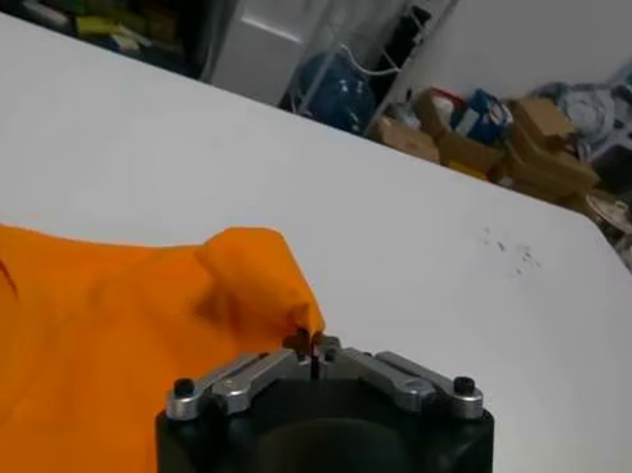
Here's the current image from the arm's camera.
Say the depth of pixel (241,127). 50.1 centimetres
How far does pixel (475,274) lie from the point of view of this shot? 54.8 centimetres
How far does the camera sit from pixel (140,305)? 29.5 centimetres
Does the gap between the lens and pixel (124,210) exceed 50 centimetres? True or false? False
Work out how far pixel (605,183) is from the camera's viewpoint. 257.4 centimetres
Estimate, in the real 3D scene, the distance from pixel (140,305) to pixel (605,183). 294.0 centimetres
